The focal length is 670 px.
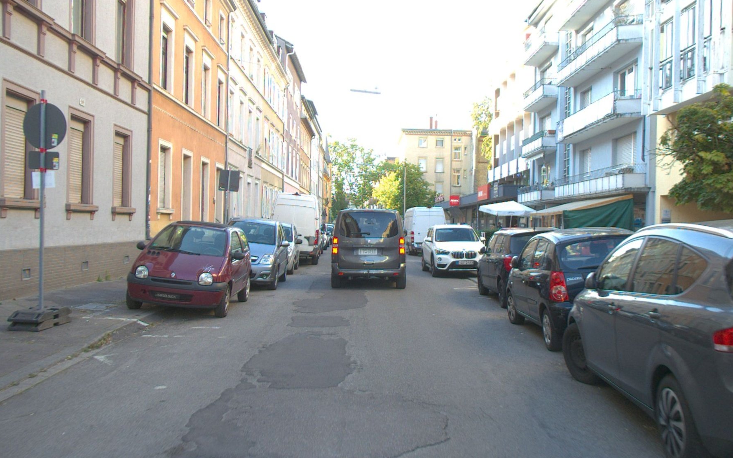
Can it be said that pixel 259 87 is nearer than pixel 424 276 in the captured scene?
No

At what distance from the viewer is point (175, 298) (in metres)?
10.5

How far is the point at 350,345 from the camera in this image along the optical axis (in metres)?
8.76

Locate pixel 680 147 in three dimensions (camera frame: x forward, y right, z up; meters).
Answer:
(10.76, 5.10, 1.27)

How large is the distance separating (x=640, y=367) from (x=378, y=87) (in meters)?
25.3

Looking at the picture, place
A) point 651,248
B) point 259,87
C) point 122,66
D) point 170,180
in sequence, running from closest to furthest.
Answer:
point 651,248
point 122,66
point 170,180
point 259,87

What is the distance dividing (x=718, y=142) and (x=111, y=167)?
1283 centimetres

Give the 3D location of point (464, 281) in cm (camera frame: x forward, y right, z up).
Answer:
(1934, 285, -145)

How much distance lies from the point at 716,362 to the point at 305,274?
18.0 metres

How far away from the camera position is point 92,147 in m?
14.6

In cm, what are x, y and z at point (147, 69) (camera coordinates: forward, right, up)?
(1828, -599, 416)

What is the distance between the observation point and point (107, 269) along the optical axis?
1532cm

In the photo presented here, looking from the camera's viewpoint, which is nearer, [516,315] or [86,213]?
[516,315]

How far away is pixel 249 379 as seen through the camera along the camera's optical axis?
22.0ft

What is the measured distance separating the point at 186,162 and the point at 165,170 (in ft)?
8.40

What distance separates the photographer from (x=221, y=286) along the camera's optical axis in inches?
415

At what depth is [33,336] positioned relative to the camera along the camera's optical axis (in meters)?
8.53

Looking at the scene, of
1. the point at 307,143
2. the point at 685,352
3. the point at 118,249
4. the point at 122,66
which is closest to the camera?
the point at 685,352

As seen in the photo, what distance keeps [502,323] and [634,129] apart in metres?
18.5

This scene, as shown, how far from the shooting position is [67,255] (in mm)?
13212

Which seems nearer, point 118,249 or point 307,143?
point 118,249

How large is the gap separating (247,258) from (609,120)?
63.8ft

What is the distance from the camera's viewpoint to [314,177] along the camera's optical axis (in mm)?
79997
